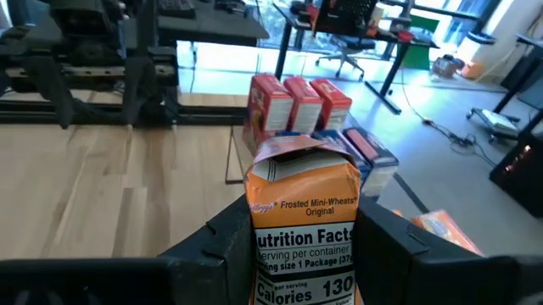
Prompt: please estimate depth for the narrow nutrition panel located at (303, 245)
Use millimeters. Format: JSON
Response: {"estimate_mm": 85}

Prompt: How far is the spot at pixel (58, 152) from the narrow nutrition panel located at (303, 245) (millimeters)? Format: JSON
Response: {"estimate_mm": 700}

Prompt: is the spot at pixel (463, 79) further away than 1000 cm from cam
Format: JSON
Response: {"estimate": false}

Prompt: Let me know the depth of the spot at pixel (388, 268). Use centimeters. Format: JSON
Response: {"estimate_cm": 6.7}

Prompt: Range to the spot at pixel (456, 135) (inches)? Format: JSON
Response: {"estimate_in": 113.5}

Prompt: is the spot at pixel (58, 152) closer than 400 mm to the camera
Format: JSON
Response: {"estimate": false}

